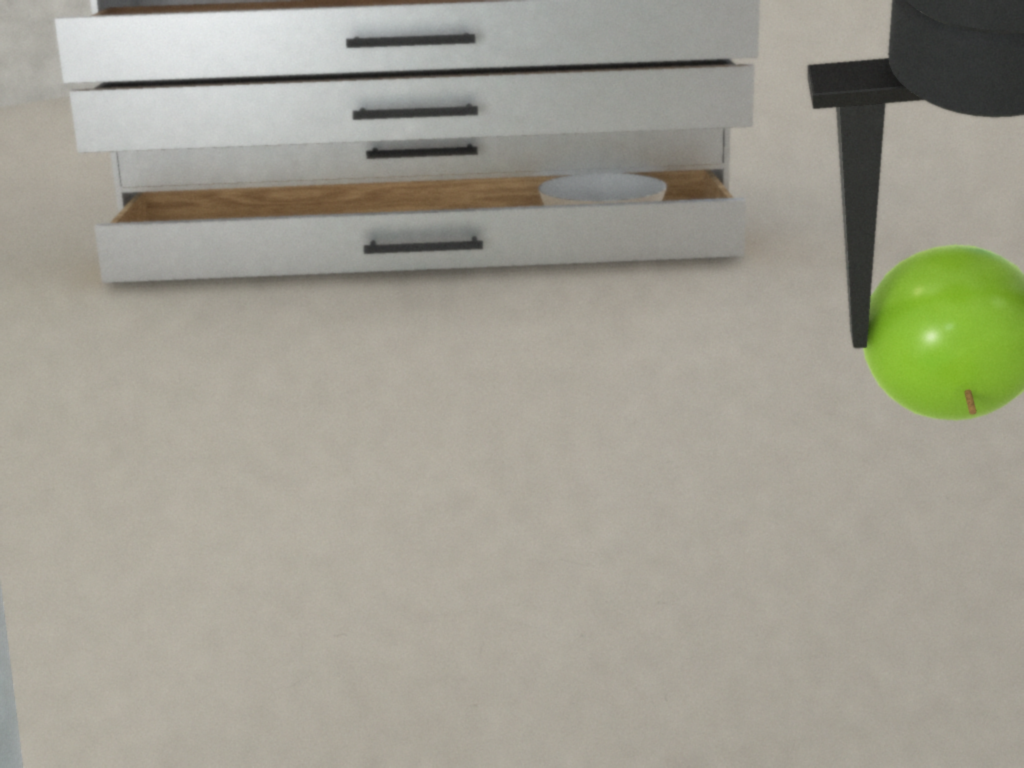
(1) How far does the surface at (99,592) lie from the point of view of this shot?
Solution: 1.05 metres
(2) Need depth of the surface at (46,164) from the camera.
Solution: 2.58 metres
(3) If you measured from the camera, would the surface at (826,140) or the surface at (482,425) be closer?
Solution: The surface at (482,425)
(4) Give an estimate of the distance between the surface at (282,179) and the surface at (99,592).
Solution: 0.98 metres
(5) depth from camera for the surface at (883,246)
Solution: 1.88 metres
